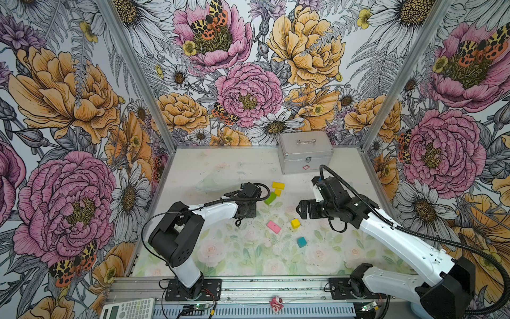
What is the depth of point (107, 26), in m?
0.747
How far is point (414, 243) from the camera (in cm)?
45.3
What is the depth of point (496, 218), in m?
0.581
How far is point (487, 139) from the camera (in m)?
0.603
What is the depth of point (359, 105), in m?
1.069
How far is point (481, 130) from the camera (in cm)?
61.8
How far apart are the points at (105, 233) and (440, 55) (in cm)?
140.0
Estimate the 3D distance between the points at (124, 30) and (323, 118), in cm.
98.0
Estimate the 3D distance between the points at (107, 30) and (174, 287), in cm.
98.5
